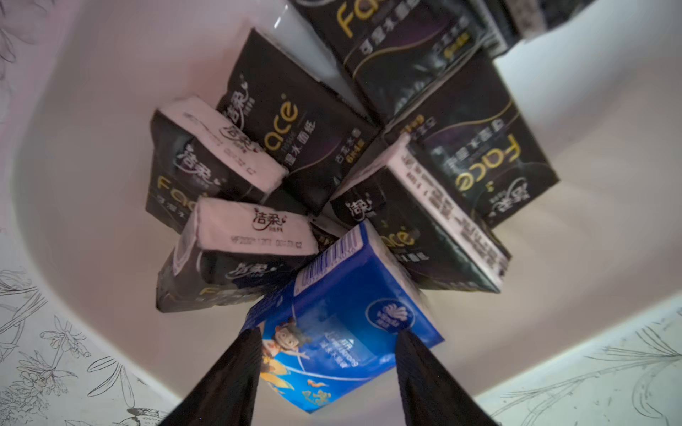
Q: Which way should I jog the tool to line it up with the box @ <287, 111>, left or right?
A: left
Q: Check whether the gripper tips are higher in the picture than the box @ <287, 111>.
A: no
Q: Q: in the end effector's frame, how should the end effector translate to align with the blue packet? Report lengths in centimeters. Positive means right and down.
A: [0.0, -1.1]
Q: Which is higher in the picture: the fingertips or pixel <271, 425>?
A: the fingertips
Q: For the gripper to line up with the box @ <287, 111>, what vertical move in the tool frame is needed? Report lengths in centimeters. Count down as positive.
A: -7.7
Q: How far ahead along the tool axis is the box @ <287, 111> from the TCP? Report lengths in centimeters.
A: 4.0
